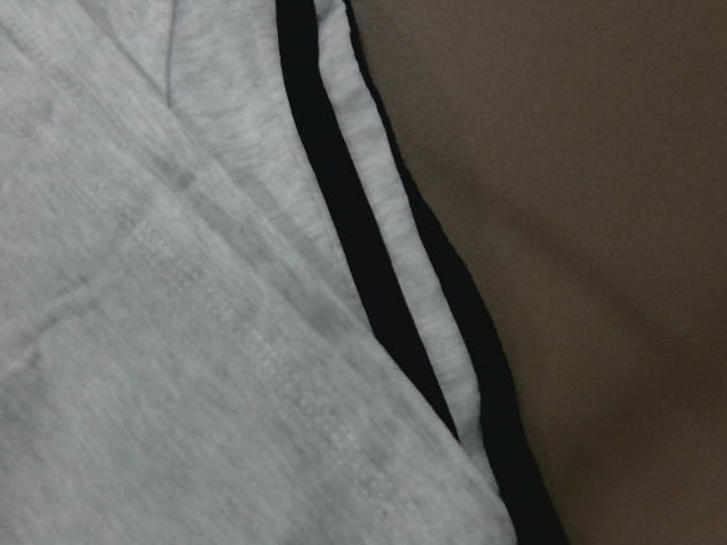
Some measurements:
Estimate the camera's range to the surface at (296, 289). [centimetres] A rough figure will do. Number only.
16
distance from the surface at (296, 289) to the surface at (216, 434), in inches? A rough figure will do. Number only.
2
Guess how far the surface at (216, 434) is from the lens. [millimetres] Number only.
156
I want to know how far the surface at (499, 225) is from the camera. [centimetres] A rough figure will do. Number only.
16
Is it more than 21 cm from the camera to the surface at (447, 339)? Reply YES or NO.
NO
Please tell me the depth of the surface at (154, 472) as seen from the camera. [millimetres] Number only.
157
